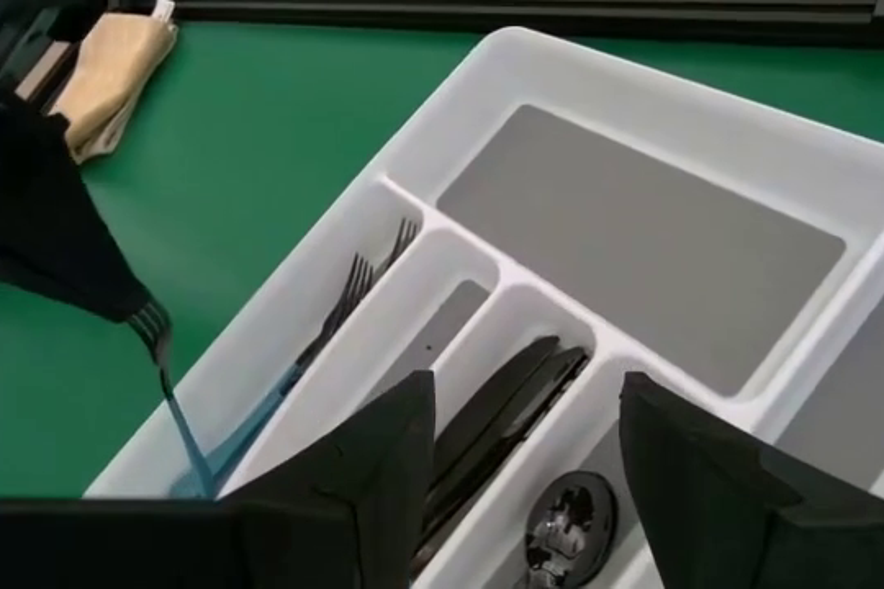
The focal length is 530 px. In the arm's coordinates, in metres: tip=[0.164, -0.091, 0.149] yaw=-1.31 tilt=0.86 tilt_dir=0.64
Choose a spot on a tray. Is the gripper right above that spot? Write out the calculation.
Tray: at (491, 74)
Where the gripper would land: (637, 469)
Gap right in the picture ≈ -0.056 m
Gap up in the picture ≈ 0.236 m
Picture right, in the arm's axes = (cos(yaw), sin(yaw)) = (cos(-1.31), sin(-1.31)) = (0.258, -0.966)
Picture up, in the arm's axes = (-sin(yaw), cos(yaw)) = (0.966, 0.258)
Move = gap right × picture right + gap up × picture up = -0.056 × (0.258, -0.966) + 0.236 × (0.966, 0.258) = (0.214, 0.115) m
Goal = tip + move = (0.164, -0.091) + (0.214, 0.115) = (0.378, 0.024) m
Distance to move = √(0.214² + 0.115²) = 0.243 m
Lined up (within 0.02 m)? 0.243 ≥ 0.02, so no
